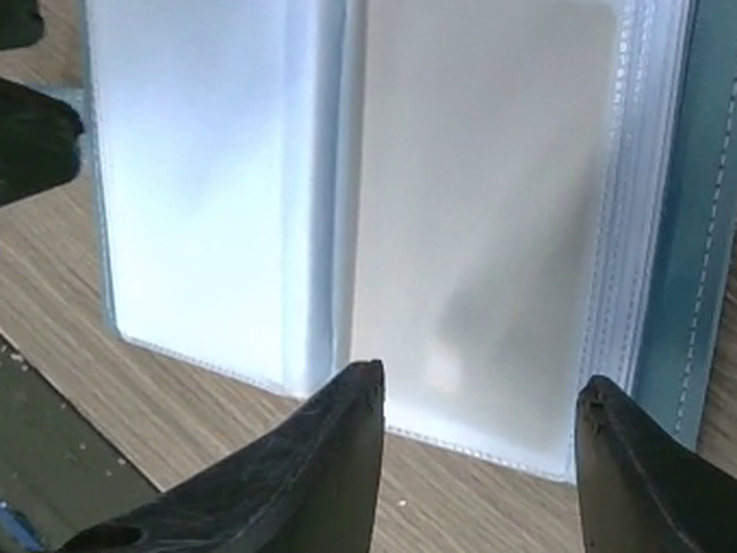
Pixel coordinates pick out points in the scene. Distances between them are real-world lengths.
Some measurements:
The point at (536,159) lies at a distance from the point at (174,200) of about 3.5in.
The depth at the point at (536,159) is 6.0in.
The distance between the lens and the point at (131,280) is 8.5in.
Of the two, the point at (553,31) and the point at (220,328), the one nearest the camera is the point at (553,31).
